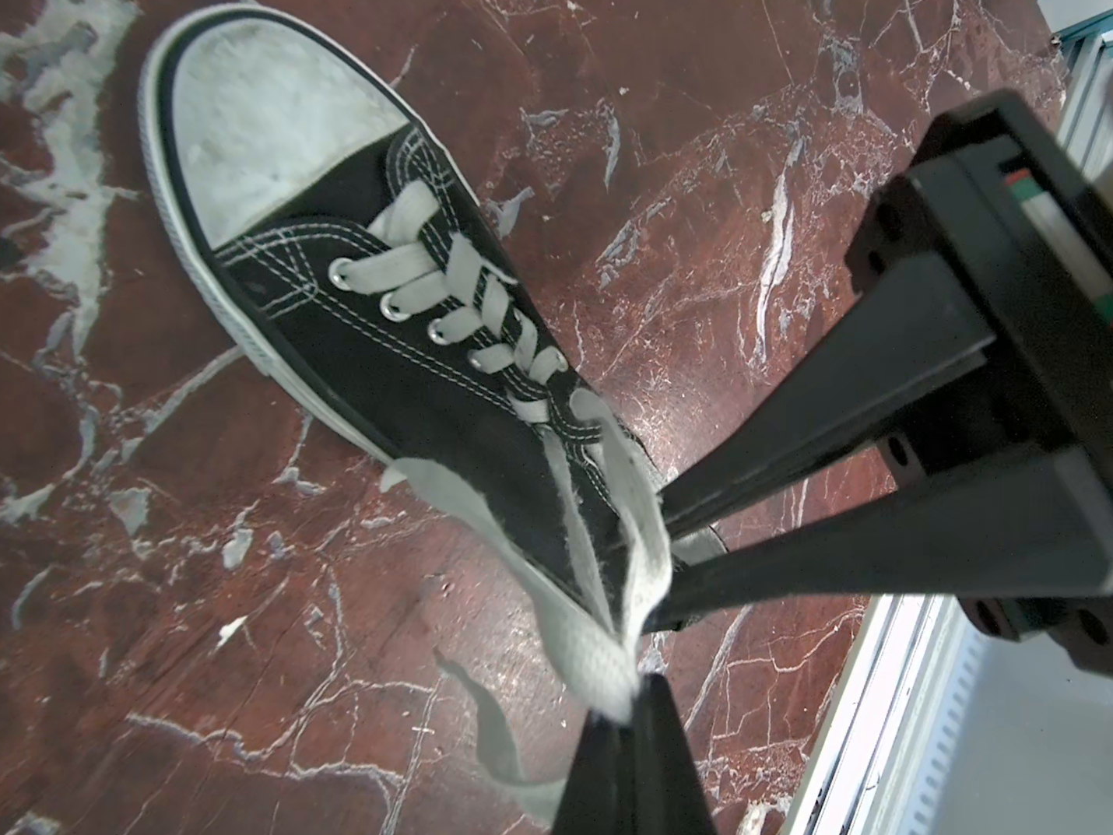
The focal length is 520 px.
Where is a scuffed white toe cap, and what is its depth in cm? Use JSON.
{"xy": [275, 110], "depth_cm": 15.3}
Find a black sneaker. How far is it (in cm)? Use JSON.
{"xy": [337, 247], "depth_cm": 16.4}
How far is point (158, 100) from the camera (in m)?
0.147
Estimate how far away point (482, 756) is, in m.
0.216
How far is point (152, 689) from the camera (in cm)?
17.0
